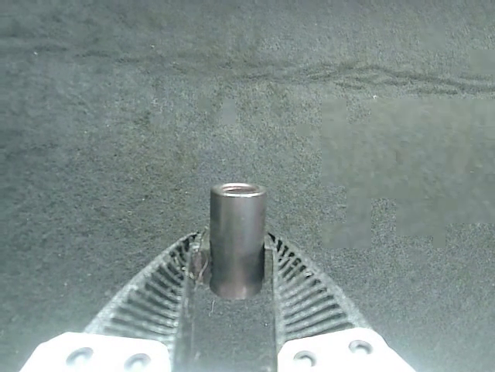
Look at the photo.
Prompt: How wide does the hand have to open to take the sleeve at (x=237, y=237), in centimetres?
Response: 1.8 cm.

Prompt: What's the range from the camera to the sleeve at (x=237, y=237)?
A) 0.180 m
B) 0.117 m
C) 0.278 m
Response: B

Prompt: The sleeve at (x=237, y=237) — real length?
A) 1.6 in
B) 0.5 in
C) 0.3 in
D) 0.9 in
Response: A

